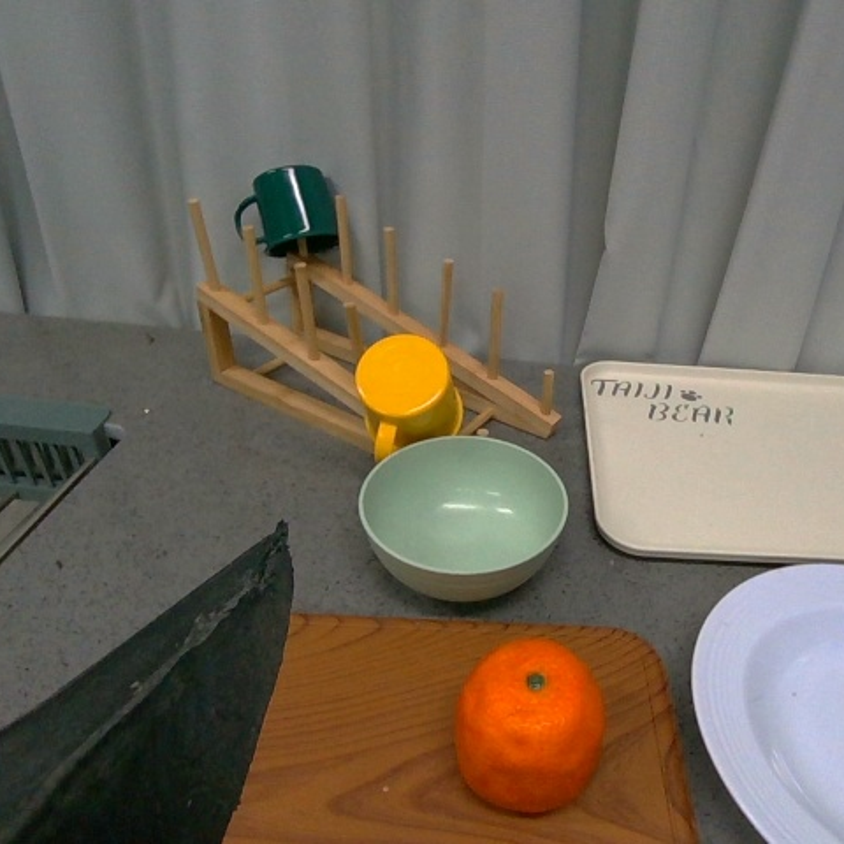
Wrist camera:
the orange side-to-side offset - 0.4 cm left.
